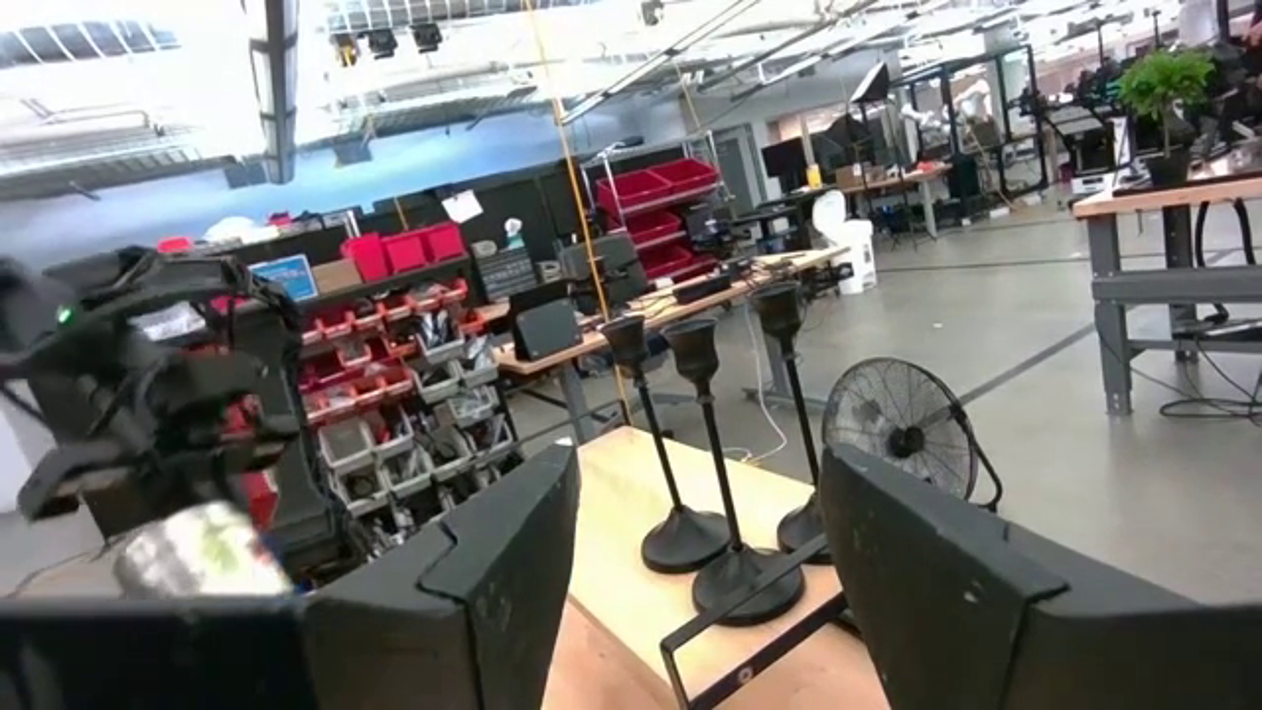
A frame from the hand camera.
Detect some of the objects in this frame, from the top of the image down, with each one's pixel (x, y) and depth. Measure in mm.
green potted plant: [1160, 81]; 1961 mm
black monitor: [787, 158]; 5135 mm
red storage bin: [687, 174]; 4867 mm
red storage bin: [643, 186]; 4787 mm
wooden workbench: [1101, 212]; 2198 mm
red storage bin: [643, 229]; 4648 mm
red storage bin: [444, 241]; 2395 mm
red storage bin: [367, 251]; 2255 mm
red storage bin: [405, 251]; 2313 mm
red storage bin: [659, 263]; 4406 mm
cardboard box: [336, 275]; 2209 mm
black candlestick holder: [775, 304]; 377 mm
wooden workbench: [661, 314]; 2704 mm
black fan: [900, 413]; 2005 mm
black candlestick holder: [687, 539]; 446 mm
black candlestick holder: [738, 568]; 385 mm
wooden workbench: [620, 612]; 406 mm

